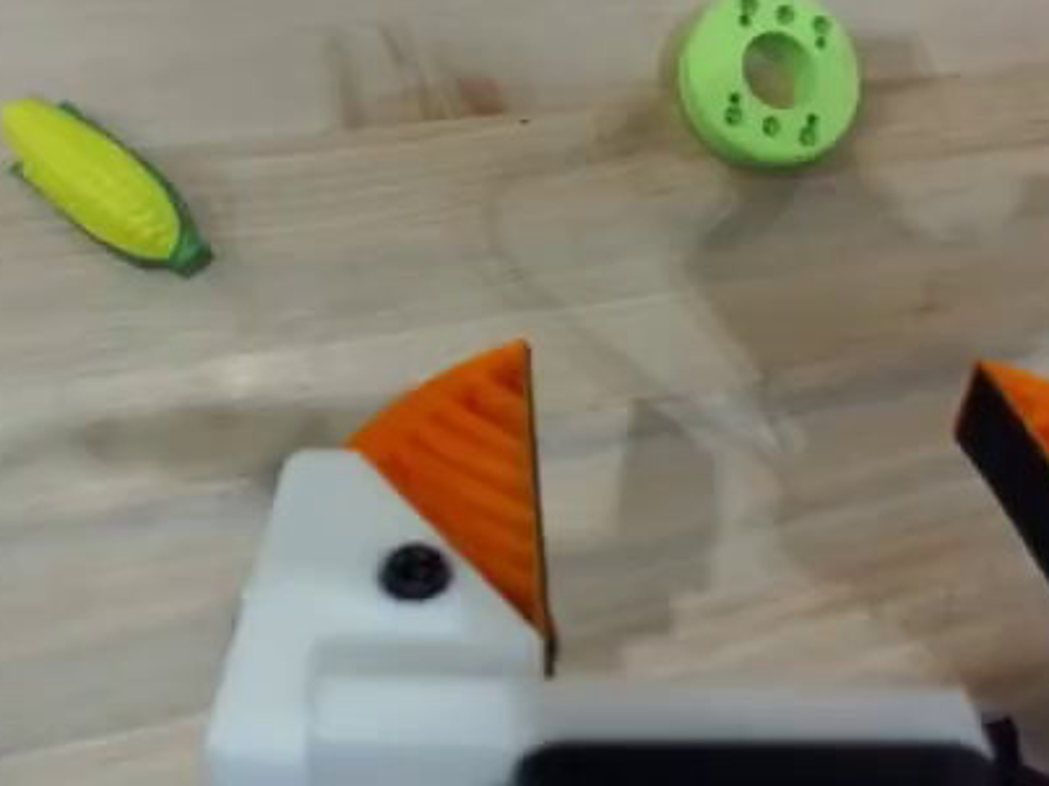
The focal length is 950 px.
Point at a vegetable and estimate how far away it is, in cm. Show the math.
Position in the image: (100, 183)
Edge pixels: (1, 108), (204, 266)
Size in the image = sqrt((204 - 1)^2 + (266 - 108)^2) = 257 px
Actual size: about 9.7 cm
Distance = focal length * actual size / size in the image = 950 * 9.7 / 257 = 35.9 cm
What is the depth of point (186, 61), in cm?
40.3
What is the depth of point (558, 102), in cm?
44.1
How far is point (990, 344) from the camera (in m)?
0.48
